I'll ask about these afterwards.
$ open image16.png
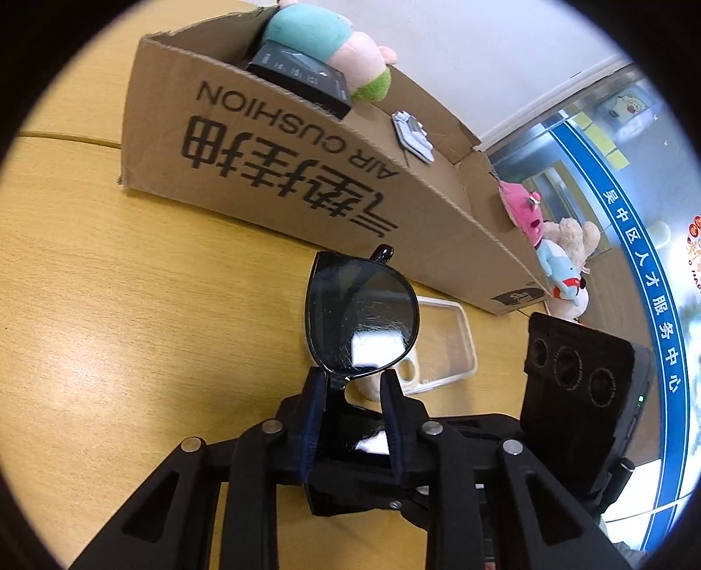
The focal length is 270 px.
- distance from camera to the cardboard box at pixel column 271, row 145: 0.097 metres.
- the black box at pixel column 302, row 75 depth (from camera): 0.163 metres.
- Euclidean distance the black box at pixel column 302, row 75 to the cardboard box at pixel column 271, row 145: 0.140 metres.
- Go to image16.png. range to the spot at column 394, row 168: 0.112 metres.
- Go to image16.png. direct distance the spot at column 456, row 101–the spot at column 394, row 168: 0.974 metres.
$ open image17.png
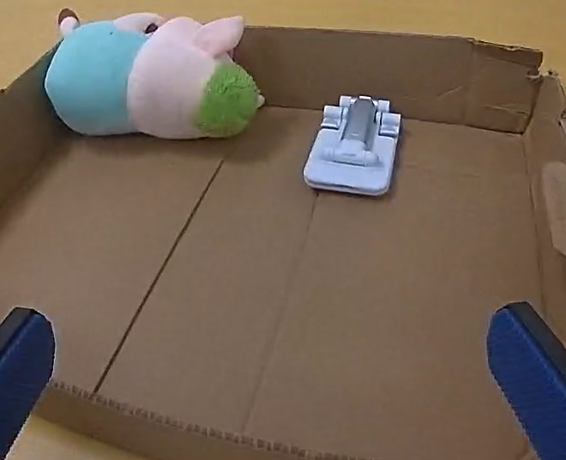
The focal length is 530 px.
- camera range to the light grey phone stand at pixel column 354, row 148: 0.395 metres.
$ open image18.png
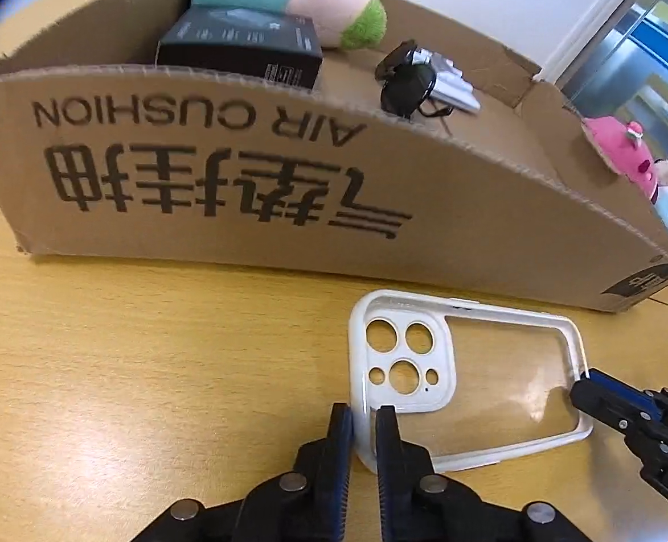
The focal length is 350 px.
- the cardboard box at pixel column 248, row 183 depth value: 0.104 metres.
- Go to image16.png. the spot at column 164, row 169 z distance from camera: 0.097 metres.
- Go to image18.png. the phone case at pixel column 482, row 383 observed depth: 0.153 metres.
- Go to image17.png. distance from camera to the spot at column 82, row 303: 0.333 metres.
